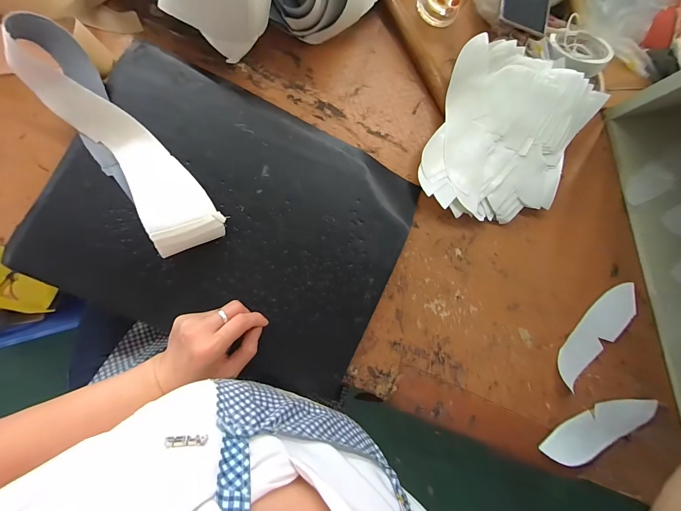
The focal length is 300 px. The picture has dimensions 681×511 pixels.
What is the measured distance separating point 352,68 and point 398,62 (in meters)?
0.07

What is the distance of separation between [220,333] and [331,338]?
13.7 centimetres

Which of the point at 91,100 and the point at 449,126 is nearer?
the point at 91,100

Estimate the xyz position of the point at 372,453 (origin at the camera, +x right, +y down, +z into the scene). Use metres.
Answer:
(0.030, 0.187, 0.284)

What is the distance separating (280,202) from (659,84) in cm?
58.0

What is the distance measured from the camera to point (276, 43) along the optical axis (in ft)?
1.37

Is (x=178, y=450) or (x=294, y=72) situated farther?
(x=294, y=72)

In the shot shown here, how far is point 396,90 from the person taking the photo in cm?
44.6

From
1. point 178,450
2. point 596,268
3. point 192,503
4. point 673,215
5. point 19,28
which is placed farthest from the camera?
point 673,215

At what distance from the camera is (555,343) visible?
0.46m

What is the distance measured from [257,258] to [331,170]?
150 mm

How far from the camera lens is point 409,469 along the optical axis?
1.10 m

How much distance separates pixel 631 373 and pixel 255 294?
0.57 m

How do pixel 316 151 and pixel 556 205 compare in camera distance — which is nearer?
pixel 316 151

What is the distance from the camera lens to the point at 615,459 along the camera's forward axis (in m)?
0.45

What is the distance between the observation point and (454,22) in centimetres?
47.5

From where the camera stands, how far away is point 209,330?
31.7 centimetres

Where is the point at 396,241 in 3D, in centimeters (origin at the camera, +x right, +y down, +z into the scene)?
(7.5, -1.9, 40.8)

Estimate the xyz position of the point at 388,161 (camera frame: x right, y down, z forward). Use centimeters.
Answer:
(7.1, -13.7, 43.8)

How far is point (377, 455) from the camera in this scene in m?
0.29

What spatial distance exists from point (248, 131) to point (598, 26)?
575 mm

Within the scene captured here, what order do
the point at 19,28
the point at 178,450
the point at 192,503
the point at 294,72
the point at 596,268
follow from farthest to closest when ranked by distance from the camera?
1. the point at 596,268
2. the point at 294,72
3. the point at 19,28
4. the point at 178,450
5. the point at 192,503

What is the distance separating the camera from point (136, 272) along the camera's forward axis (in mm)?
366
